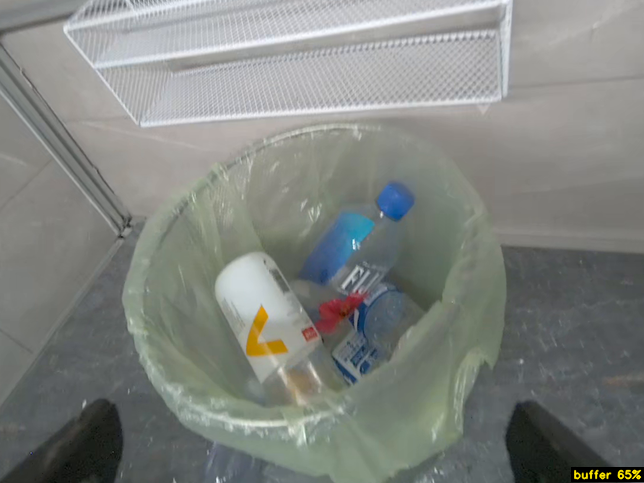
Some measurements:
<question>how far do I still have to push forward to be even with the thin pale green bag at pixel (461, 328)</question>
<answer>about 4.0 inches</answer>
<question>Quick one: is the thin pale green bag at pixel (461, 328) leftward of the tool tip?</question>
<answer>no</answer>
